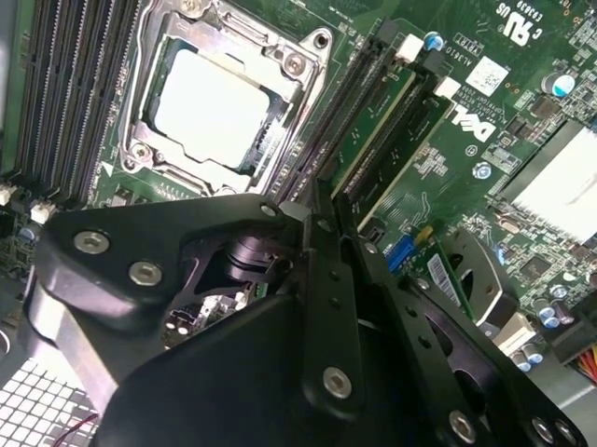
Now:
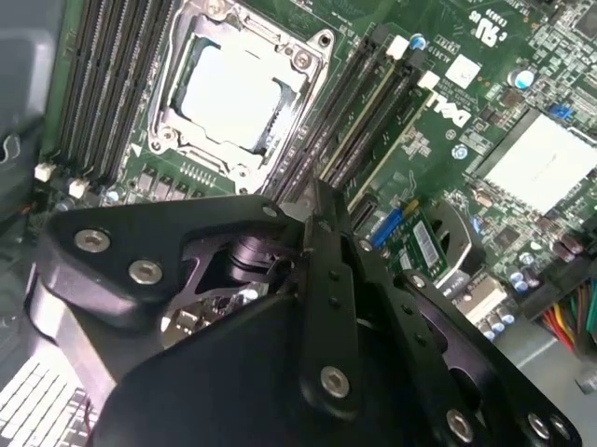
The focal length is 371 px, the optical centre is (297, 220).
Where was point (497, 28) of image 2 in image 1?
[530, 23]
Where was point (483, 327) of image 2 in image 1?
hidden
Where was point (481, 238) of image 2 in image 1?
[506, 268]
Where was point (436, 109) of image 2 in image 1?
[454, 121]
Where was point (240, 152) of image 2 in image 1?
[224, 171]
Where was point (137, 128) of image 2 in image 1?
[107, 145]
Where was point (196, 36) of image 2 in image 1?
[169, 38]
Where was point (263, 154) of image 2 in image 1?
[251, 174]
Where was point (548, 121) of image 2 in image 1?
[591, 135]
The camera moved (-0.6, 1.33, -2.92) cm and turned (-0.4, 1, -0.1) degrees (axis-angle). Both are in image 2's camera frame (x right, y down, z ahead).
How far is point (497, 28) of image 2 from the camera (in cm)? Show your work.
Same point in image 1: (530, 23)
Lens distortion: small
Corrected for the turn = (530, 23) rotated by (0.4, -1, 0.1) degrees = (522, 22)
Parallax in x = 522 - 497 = 25 px
Pixels from centre = 522 - 297 = 225 px
Depth = (focal length · move right - pixels from centre · move ahead) / parallax = (371 · (-0.6) - 225 · (-2.92)) / 25 = (-222.6 - (-657)) / 25 = 434.4 / 25 = 17.4 cm
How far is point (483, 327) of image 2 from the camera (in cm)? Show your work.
Same point in image 1: hidden, so can't triangulate
Depth by eye ≈ 25.7 cm
